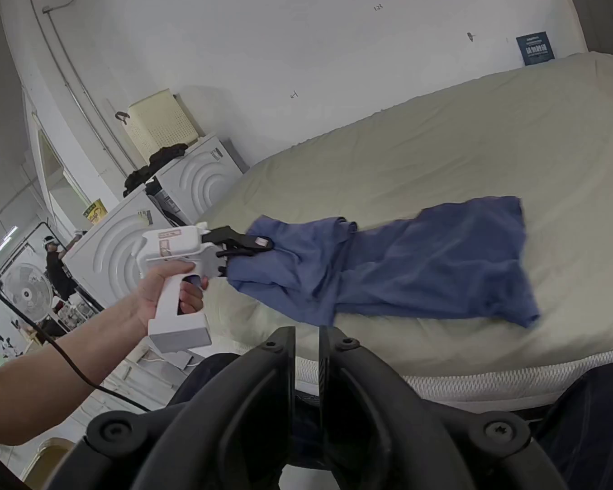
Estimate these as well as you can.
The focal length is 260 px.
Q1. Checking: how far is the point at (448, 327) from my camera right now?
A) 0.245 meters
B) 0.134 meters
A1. A)

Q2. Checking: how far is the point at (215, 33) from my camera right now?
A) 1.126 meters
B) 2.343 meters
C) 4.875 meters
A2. A)

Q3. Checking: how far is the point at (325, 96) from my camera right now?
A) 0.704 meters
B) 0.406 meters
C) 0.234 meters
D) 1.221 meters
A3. D)

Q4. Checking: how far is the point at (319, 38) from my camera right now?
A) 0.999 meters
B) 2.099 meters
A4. A)

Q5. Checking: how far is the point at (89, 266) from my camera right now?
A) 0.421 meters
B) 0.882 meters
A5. B)

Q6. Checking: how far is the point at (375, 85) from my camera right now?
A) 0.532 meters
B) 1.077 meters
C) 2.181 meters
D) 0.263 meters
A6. B)

